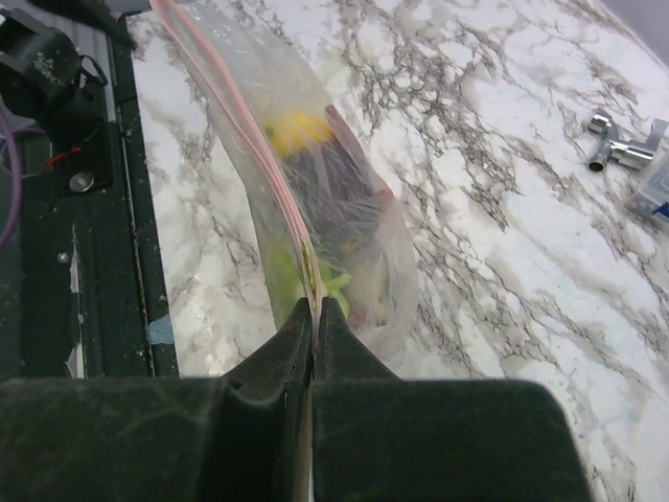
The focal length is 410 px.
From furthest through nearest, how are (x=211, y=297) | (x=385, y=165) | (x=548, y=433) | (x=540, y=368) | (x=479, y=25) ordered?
1. (x=479, y=25)
2. (x=385, y=165)
3. (x=211, y=297)
4. (x=540, y=368)
5. (x=548, y=433)

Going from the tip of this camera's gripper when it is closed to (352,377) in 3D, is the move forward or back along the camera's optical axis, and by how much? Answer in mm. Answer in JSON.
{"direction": "back", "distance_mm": 70}

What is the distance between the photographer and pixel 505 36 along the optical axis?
0.60 m

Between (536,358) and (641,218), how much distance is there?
0.22 m

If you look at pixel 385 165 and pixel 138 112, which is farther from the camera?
pixel 138 112

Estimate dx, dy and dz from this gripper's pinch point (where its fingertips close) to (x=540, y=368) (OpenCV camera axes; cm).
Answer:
(20.3, 9.2, 24.5)

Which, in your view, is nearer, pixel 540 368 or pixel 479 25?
pixel 540 368

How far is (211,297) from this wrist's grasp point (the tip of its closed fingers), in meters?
0.32

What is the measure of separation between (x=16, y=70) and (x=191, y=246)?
243 mm

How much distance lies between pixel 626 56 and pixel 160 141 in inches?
25.80

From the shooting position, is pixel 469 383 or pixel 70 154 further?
pixel 70 154

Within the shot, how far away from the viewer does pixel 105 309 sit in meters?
0.44

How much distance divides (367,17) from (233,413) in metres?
0.70

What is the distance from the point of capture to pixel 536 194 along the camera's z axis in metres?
0.48

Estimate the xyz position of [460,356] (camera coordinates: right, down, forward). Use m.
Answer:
(0.121, 0.101, 0.403)

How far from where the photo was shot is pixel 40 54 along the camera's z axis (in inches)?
16.80

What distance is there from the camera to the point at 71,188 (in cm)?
50.2

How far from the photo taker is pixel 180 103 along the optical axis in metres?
0.57

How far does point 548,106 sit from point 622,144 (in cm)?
10.5

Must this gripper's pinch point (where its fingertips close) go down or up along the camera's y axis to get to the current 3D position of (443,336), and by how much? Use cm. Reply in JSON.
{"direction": "down", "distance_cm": 6.4}

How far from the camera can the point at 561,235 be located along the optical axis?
1.494 feet

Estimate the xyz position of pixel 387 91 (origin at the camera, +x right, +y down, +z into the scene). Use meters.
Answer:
(0.068, -0.221, 0.560)

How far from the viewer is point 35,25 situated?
0.43m

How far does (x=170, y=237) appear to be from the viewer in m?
0.47

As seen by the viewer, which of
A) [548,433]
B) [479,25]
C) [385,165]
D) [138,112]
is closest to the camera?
[548,433]

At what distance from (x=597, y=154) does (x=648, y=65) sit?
0.20 m

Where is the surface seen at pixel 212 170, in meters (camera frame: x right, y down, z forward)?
(-0.156, -0.103, 0.513)
